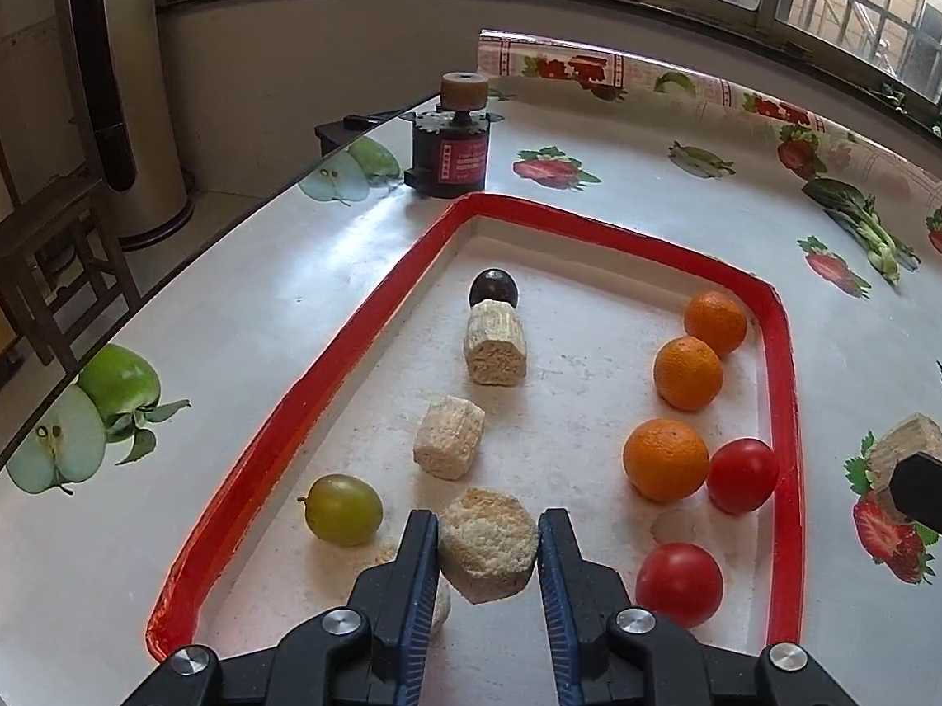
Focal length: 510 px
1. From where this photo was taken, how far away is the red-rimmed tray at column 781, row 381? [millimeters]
232
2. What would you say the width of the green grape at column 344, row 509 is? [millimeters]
29
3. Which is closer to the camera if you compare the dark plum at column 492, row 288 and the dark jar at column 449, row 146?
dark plum
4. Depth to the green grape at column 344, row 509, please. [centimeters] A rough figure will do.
17
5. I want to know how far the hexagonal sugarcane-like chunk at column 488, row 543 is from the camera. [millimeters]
112
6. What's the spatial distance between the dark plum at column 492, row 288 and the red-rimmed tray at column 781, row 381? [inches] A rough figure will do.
6
